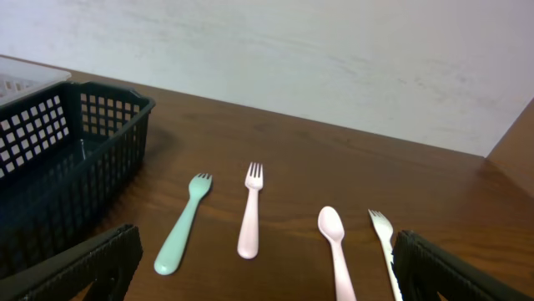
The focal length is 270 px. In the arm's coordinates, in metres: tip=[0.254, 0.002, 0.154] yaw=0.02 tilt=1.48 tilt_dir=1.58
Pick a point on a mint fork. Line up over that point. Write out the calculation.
Mint fork: pixel (171, 252)
Spot straight below the gripper: below the image
Offset right in the image ≈ -0.071 m
Offset up in the image ≈ 0.113 m
Image right, in the arm's axes = (cos(yaw), sin(yaw)) = (cos(0.02), sin(0.02)) = (1.000, 0.020)
Image up, in the arm's axes = (-sin(yaw), cos(yaw)) = (-0.020, 1.000)
Move = offset right × image right + offset up × image up = -0.071 × (1.000, 0.020) + 0.113 × (-0.020, 1.000) = (-0.073, 0.112) m
Target = tip + move = (0.254, 0.002) + (-0.073, 0.112) = (0.181, 0.114) m
Length of the move = √((-0.073)² + 0.112²) = 0.134 m
Lined up before the move (within 0.02 m)? 0.134 ≥ 0.02, so no
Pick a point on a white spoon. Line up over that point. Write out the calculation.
White spoon: pixel (330, 226)
Spot straight below the gripper: below the image
Offset right in the image ≈ 0.104 m
Offset up in the image ≈ 0.178 m
Image right, in the arm's axes = (cos(yaw), sin(yaw)) = (cos(0.02), sin(0.02)) = (1.000, 0.020)
Image up, in the arm's axes = (-sin(yaw), cos(yaw)) = (-0.020, 1.000)
Move = offset right × image right + offset up × image up = 0.104 × (1.000, 0.020) + 0.178 × (-0.020, 1.000) = (0.100, 0.180) m
Target = tip + move = (0.254, 0.002) + (0.100, 0.180) = (0.354, 0.182) m
Length of the move = √(0.100² + 0.180²) = 0.206 m
Lined up before the move (within 0.02 m)? 0.206 ≥ 0.02, so no
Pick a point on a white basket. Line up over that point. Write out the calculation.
White basket: pixel (27, 78)
Spot straight below the gripper: below the image
Offset right in the image ≈ -0.311 m
Offset up in the image ≈ 0.289 m
Image right, in the arm's axes = (cos(yaw), sin(yaw)) = (cos(0.02), sin(0.02)) = (1.000, 0.020)
Image up, in the arm's axes = (-sin(yaw), cos(yaw)) = (-0.020, 1.000)
Move = offset right × image right + offset up × image up = -0.311 × (1.000, 0.020) + 0.289 × (-0.020, 1.000) = (-0.317, 0.283) m
Target = tip + move = (0.254, 0.002) + (-0.317, 0.283) = (-0.063, 0.285) m
Length of the move = √((-0.317)² + 0.283²) = 0.425 m
Lined up before the move (within 0.02 m)? 0.425 ≥ 0.02, so no
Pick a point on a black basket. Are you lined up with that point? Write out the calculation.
Black basket: pixel (73, 128)
Spot straight below the gripper: below the image
Offset right in the image ≈ -0.251 m
Offset up in the image ≈ 0.268 m
Image right, in the arm's axes = (cos(yaw), sin(yaw)) = (cos(0.02), sin(0.02)) = (1.000, 0.020)
Image up, in the arm's axes = (-sin(yaw), cos(yaw)) = (-0.020, 1.000)
Move = offset right × image right + offset up × image up = -0.251 × (1.000, 0.020) + 0.268 × (-0.020, 1.000) = (-0.256, 0.263) m
Target = tip + move = (0.254, 0.002) + (-0.256, 0.263) = (-0.002, 0.265) m
Length of the move = √((-0.256)² + 0.263²) = 0.367 m
Lined up (within 0.02 m)? 0.367 ≥ 0.02, so no
